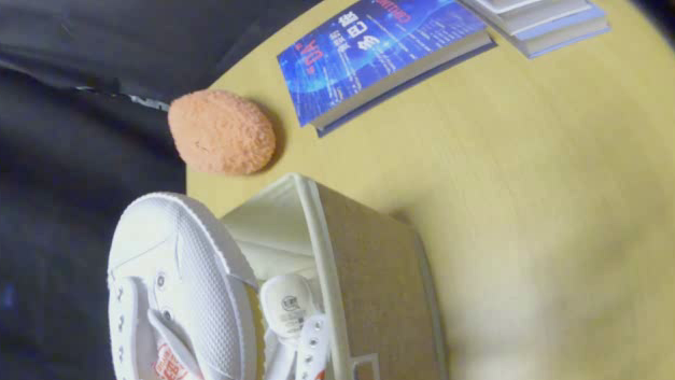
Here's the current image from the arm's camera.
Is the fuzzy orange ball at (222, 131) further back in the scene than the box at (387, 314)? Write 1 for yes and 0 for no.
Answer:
1
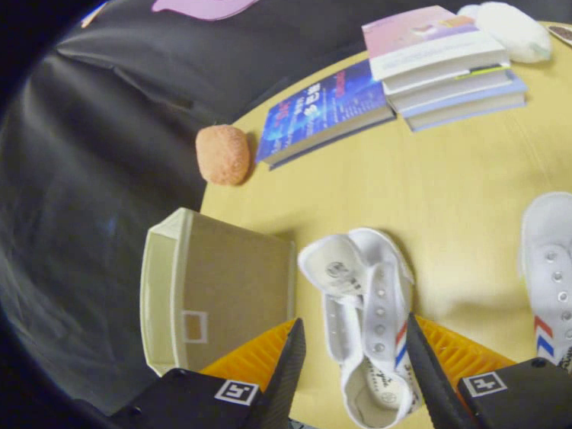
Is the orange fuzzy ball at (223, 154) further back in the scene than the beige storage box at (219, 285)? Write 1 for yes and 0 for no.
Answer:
1
